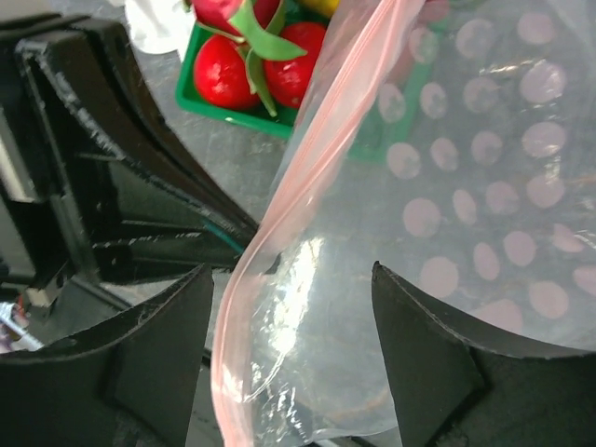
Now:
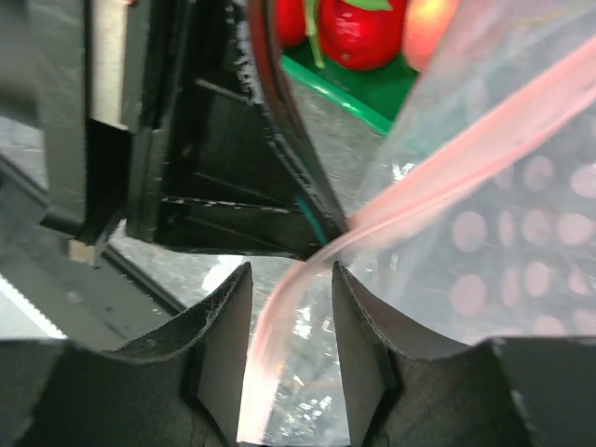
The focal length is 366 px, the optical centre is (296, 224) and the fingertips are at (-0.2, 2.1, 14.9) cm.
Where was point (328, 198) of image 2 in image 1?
[225, 215]
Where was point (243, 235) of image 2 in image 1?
[179, 261]
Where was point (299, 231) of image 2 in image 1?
[221, 248]
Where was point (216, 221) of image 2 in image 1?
[154, 255]
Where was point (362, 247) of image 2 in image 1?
[275, 249]
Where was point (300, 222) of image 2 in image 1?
[217, 240]
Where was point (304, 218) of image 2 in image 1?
[216, 236]
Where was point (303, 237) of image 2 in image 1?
[226, 252]
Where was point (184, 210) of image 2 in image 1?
[128, 253]
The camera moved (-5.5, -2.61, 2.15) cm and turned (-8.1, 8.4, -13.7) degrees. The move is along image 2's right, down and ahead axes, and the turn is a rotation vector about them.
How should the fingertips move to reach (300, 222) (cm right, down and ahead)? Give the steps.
Match in image 1: (217, 240)
Lens distortion: small
Without the rotation = (217, 240) rotated by (8.1, -8.4, 13.7) degrees = (163, 161)
Disparity in x = 163 − 300 = -137 px
Pixels from centre = 163 − 296 = -133 px
Depth = (focal length × move right − pixels from centre × move ahead) ÷ disparity = (366 × (-5.5) − (-133) × 2.15) ÷ (-137) = (-2013 − (-285.95)) ÷ (-137) = -1727.05 ÷ (-137) = 12.6 cm
Right of the camera = (x − centre x) × depth ÷ focal length = (300 − 296) × 12.6 ÷ 366 = 0.1 cm
Down from the camera = (y − centre y) × depth ÷ focal length = (222 − 224) × 12.6 ÷ 366 = -0.1 cm
From the fingertips = (right, down, depth) − fingertips = (0.1, -0.1, 12.6) − (-0.2, 2.1, 14.9) = (0.3, -2.2, -2.3) cm
Would the fingertips close on that exact spot? no
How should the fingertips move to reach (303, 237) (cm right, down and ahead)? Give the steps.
Match in image 1: (226, 252)
Lens distortion: small
Without the rotation = (226, 252) rotated by (8.1, -8.4, 13.7) degrees = (170, 176)
Disparity in x = 170 − 303 = -133 px
Pixels from centre = 170 − 296 = -126 px
Depth = (focal length × move right − pixels from centre × move ahead) ÷ disparity = (366 × (-5.5) − (-126) × 2.15) ÷ (-133) = (-2013 − (-270.9)) ÷ (-133) = -1742.1 ÷ (-133) = 13.1 cm
Right of the camera = (x − centre x) × depth ÷ focal length = (303 − 296) × 13.1 ÷ 366 = 0.3 cm
Down from the camera = (y − centre y) × depth ÷ focal length = (237 − 224) × 13.1 ÷ 366 = 0.5 cm
From the fingertips = (right, down, depth) − fingertips = (0.3, 0.5, 13.1) − (-0.2, 2.1, 14.9) = (0.5, -1.6, -1.8) cm
Would the fingertips close on that exact spot? no
